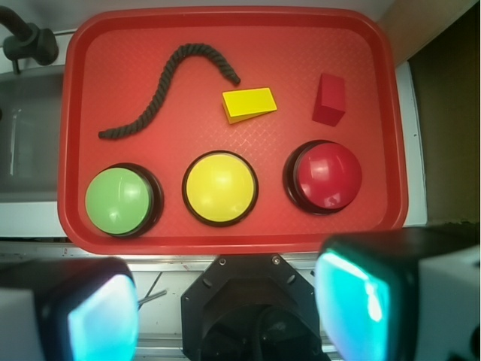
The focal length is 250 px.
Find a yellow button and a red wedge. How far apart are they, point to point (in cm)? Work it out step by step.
Yellow button: at (220, 187), depth: about 25.8 cm
Red wedge: at (330, 99), depth: about 28.3 cm
Difference across the image: about 16.2 cm
Depth difference = 28.3 - 25.8 = 2.5 cm
Straight-line distance = sqrt(difference across the image^2 + depth difference^2) = sqrt(16.2^2 + 2.5^2) = 16.4 cm
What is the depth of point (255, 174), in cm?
29.5
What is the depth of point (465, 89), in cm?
23.7
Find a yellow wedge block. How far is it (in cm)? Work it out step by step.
Location: (249, 104)
Edge pixels: (245, 89), (253, 116)
Size in pixels = sqrt((253 - 245)^2 + (116 - 89)^2) = 28 px
True size: about 3.3 cm
Depth = focal length * true size / size in pixels = 250 * 3.3 / 28 = 29.5 cm
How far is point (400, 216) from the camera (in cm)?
28.5
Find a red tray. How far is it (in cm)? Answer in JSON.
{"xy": [375, 150], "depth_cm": 30.1}
